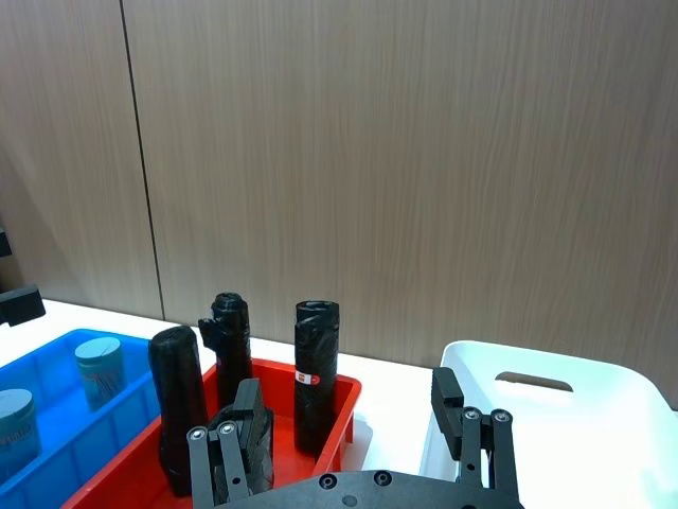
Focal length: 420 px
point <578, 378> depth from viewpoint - 0.43 m
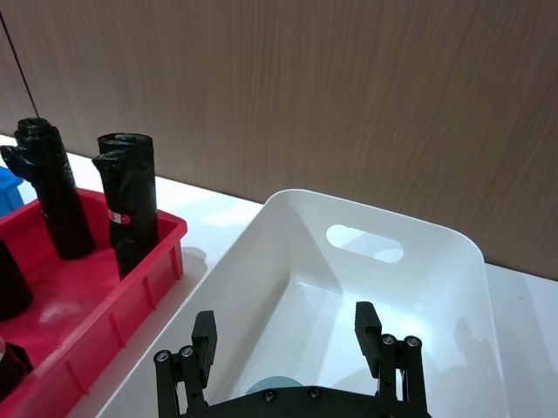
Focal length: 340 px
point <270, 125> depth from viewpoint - 0.45 m
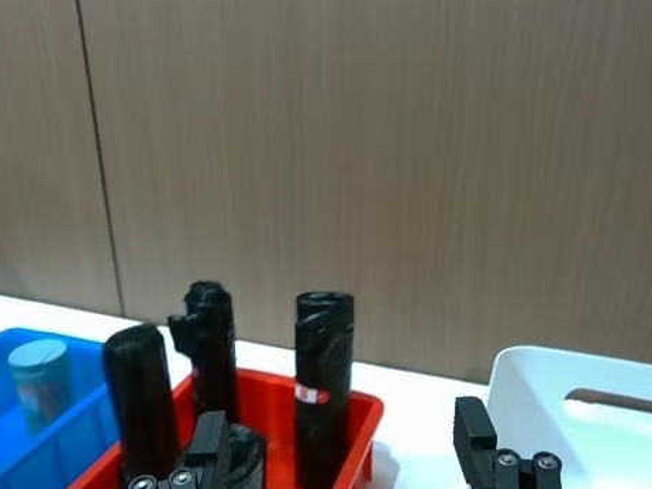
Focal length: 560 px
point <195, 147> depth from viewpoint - 0.63 m
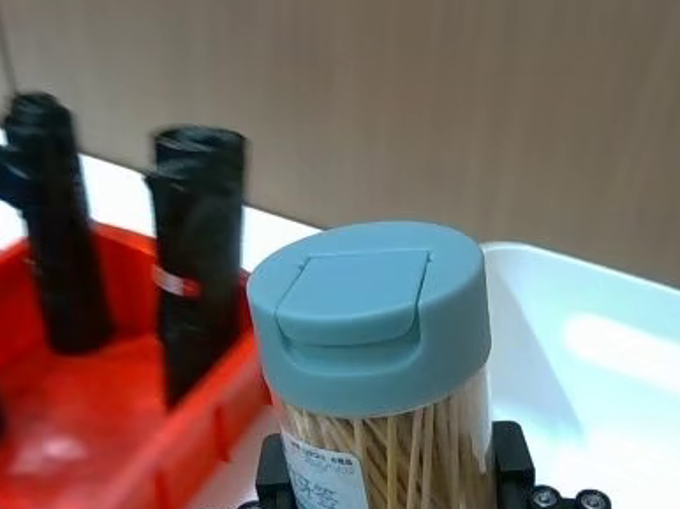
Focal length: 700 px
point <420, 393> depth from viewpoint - 0.12 m
